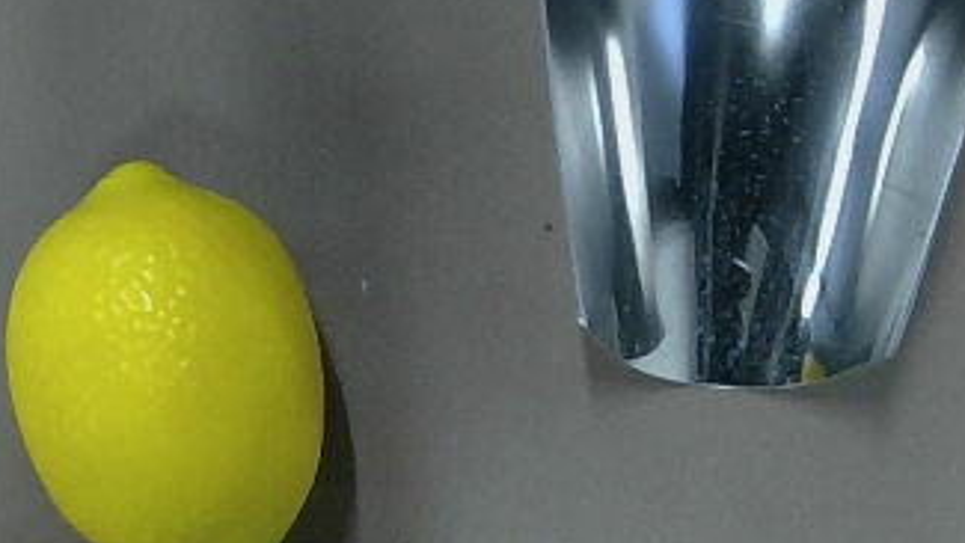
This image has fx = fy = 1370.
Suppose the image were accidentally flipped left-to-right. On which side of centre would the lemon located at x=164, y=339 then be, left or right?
Right.
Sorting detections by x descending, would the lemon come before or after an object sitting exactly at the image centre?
After.
